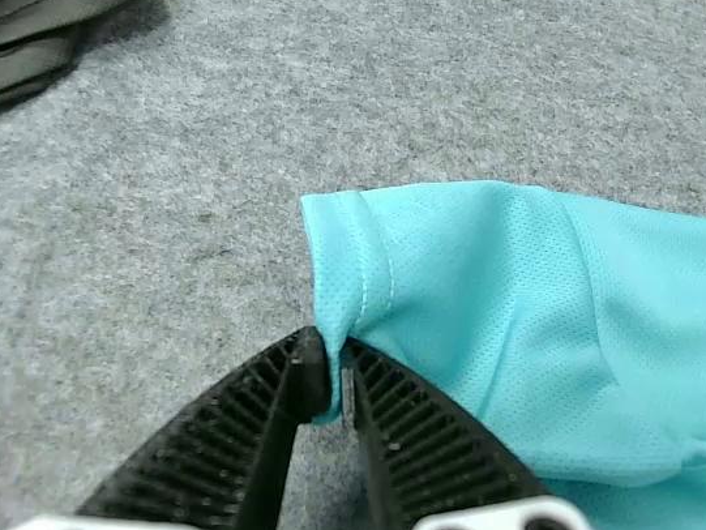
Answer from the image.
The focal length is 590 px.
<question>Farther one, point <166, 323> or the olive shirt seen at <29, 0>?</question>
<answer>The olive shirt seen at <29, 0>.</answer>
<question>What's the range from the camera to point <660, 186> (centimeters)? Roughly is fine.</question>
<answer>20 centimeters.</answer>
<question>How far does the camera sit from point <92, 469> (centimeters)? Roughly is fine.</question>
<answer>15 centimeters.</answer>
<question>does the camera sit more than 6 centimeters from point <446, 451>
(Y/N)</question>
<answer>Y.</answer>
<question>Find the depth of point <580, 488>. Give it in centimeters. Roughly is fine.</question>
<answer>14 centimeters.</answer>
